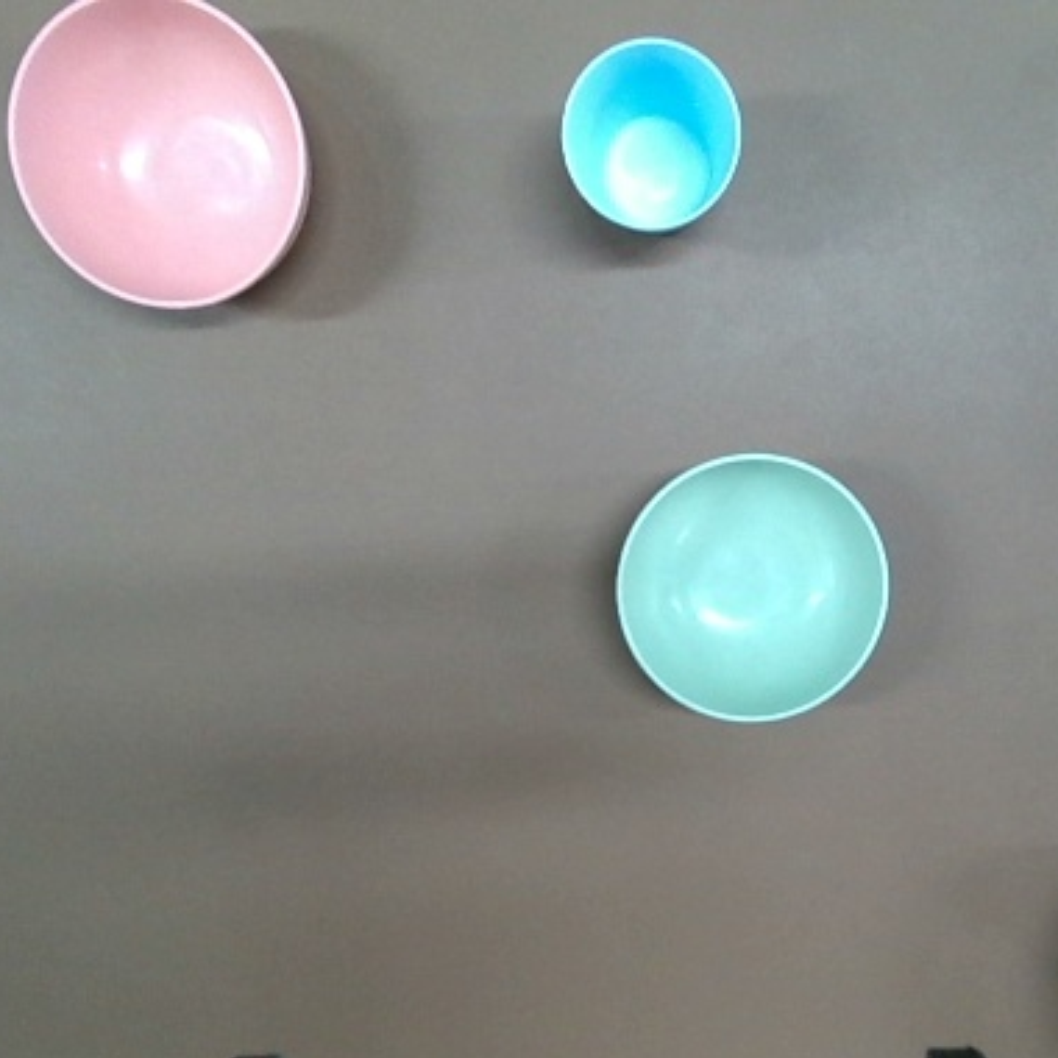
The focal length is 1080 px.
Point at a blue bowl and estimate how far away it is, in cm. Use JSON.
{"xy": [650, 132], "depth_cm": 51.8}
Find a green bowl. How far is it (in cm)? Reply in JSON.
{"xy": [753, 563], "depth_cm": 57.0}
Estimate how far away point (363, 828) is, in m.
0.623
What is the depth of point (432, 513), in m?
0.577
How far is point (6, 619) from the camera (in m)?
0.596
